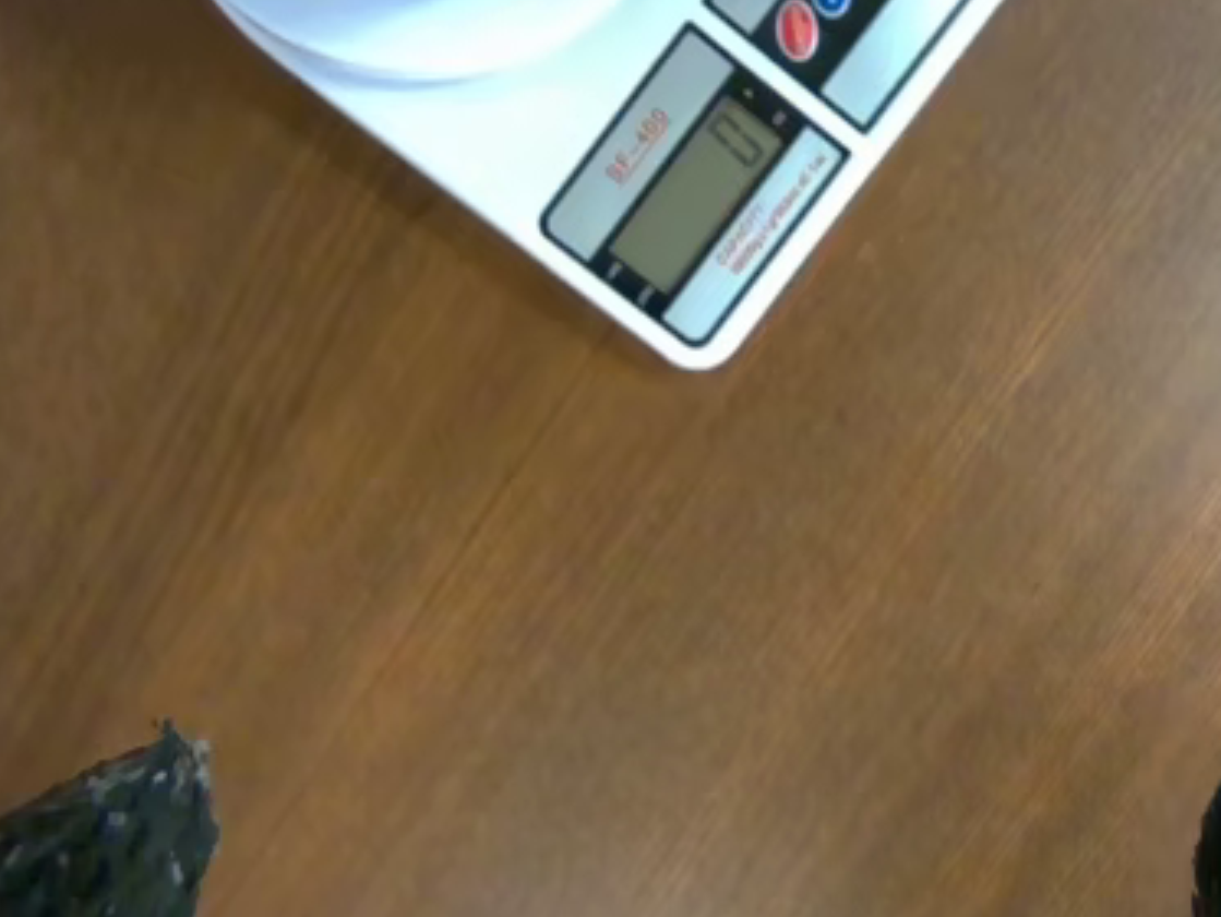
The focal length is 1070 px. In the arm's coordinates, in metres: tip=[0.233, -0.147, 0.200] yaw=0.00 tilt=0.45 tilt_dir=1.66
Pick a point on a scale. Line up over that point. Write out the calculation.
Scale: pixel (649, 90)
Where the gripper would land: (749, 550)
Error right in the picture: about -0.026 m
Error up in the picture: about 0.124 m
Picture right, in the arm's axes = (cos(yaw), sin(yaw)) = (cos(0.00), sin(0.00)) = (1.000, 0.000)
Picture up, in the arm's axes = (-sin(yaw), cos(yaw)) = (0.000, 1.000)
Move = error right * picture right + error up * picture up = -0.026 * (1.000, 0.000) + 0.124 * (0.000, 1.000) = (-0.026, 0.124) m
Goal = tip + move = (0.233, -0.147) + (-0.026, 0.124) = (0.207, -0.023) m
Distance to move = sqrt((-0.026)^2 + 0.124^2) = 0.127 m
Lined up to begin with (within 0.02 m)? 0.127 >= 0.02, so no
